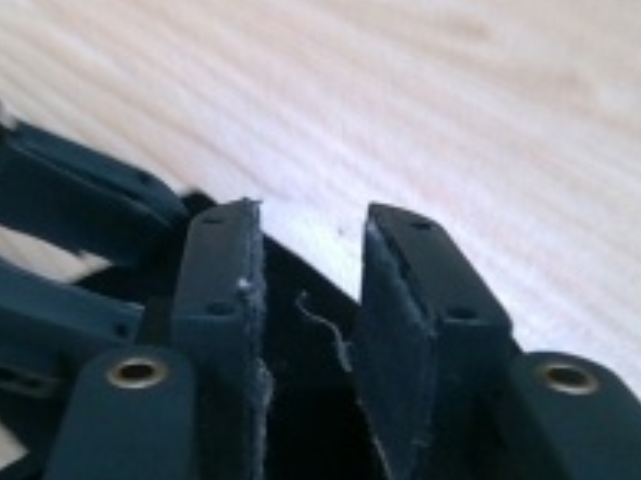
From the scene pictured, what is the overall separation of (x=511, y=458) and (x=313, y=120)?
16.5 cm

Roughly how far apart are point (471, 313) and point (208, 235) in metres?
0.036

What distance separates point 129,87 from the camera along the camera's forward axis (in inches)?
9.19

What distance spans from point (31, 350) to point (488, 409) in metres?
0.068

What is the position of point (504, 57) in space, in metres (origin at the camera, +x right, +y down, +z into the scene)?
(0.059, -0.060, 0.240)

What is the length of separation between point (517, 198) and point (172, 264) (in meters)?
0.104

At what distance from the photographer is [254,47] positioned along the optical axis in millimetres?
244

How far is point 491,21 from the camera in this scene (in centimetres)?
25.0

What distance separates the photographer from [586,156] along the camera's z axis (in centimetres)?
21.7

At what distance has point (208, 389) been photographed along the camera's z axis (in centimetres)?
7.6

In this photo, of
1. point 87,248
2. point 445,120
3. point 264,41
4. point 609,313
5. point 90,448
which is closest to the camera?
point 90,448

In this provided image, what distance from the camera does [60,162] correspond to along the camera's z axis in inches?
5.32

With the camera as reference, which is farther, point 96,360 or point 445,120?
point 445,120

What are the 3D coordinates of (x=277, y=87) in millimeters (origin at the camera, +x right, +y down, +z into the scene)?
(-15, -50, 233)

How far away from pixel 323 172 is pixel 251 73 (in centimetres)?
4.9

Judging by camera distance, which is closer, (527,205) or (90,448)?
(90,448)

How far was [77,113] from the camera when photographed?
22.7 centimetres

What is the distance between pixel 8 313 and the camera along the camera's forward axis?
0.110 meters

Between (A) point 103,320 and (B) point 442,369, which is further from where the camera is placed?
(A) point 103,320

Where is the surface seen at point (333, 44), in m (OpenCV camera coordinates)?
(0.004, -0.066, 0.244)

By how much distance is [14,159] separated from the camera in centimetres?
13.3

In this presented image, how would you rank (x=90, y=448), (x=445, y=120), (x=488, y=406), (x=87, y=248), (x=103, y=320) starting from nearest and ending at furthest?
(x=90, y=448) → (x=488, y=406) → (x=103, y=320) → (x=87, y=248) → (x=445, y=120)

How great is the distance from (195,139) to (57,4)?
8.9 centimetres
